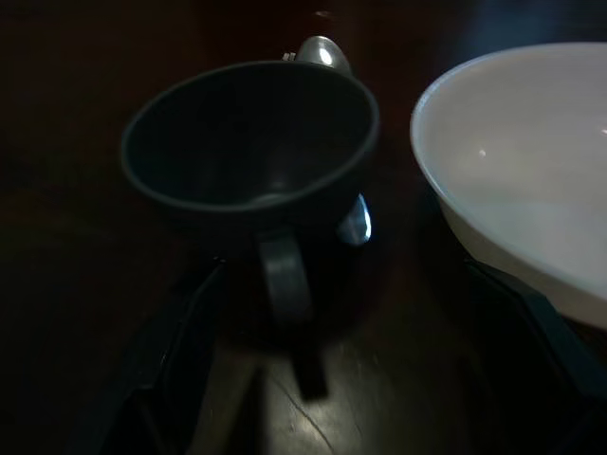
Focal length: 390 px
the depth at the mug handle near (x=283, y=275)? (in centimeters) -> 10.0 centimeters
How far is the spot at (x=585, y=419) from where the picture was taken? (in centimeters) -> 6.6 centimeters
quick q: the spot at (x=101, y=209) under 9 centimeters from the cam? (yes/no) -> No
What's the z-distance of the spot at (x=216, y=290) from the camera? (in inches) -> 3.9 inches
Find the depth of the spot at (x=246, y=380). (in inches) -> 5.3 inches
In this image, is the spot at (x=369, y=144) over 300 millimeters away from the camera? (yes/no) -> No
